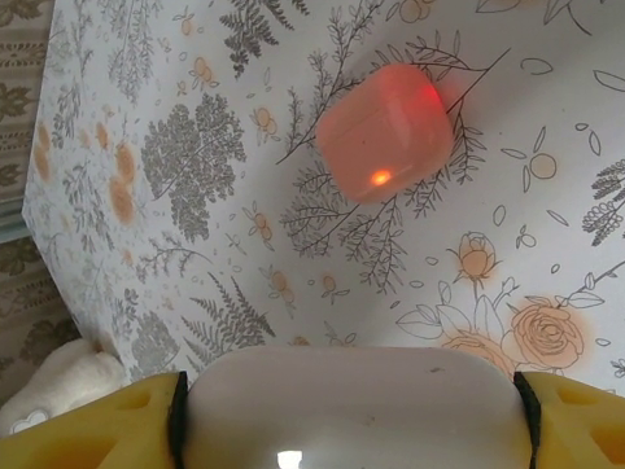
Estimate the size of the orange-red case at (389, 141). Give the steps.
Physical size ~ 4.3 cm
Edges: (360, 84), (411, 183)
Size in pixels = sqrt((411 - 360)**2 + (183 - 84)**2) = 111 px
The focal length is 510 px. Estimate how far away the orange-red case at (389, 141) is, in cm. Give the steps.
Depth = focal length * physical size / size in pixels = 510 * 4.3 / 111 = 19.8 cm
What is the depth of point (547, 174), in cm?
17.5
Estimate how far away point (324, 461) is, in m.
0.075
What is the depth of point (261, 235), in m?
0.298
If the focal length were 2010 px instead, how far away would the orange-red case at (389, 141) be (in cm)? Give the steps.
Depth = focal length * physical size / size in pixels = 2010 * 4.3 / 111 = 77.9 cm
